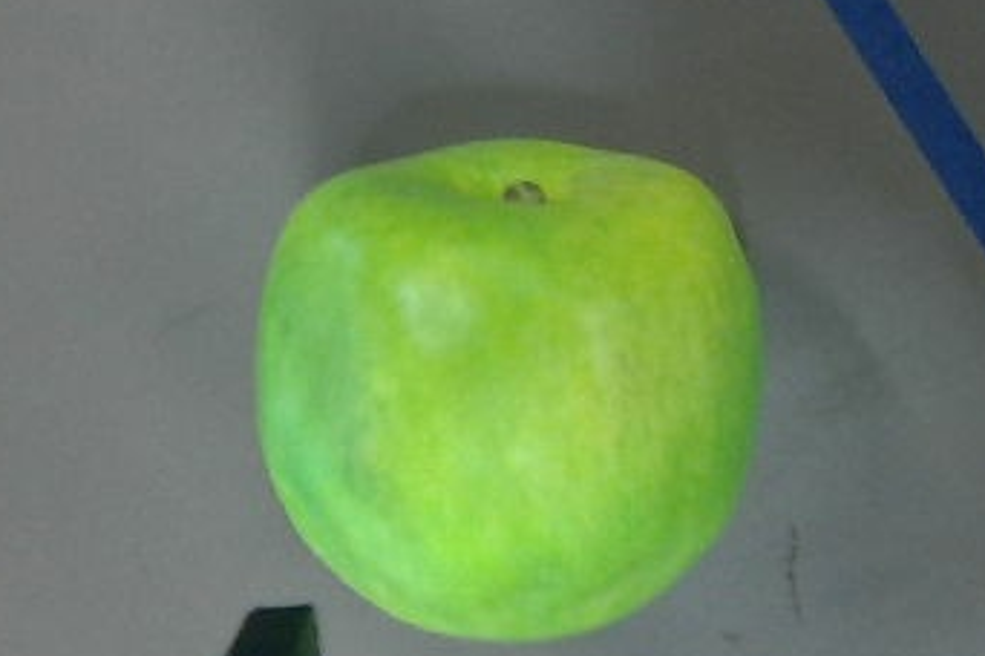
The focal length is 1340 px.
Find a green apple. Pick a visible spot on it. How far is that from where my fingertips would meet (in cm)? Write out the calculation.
Where the fingertips would meet: pixel (719, 630), depth ≈ 16.0 cm
Green apple: pixel (508, 346), depth ≈ 18.6 cm
Ahead = object depth − fingertip depth = 18.6 − 16.0 = 2.6 cm
Right of the fingertips ≈ -2.7 cm
Down from the fingertips ≈ -3.0 cm
Distance = √(ahead² + right² + down²) = √(2.6² + (-2.7)² + (-3.0)²) = 4.8 cm
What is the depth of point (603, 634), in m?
0.258
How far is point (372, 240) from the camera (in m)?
0.194
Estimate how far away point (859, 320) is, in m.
0.250
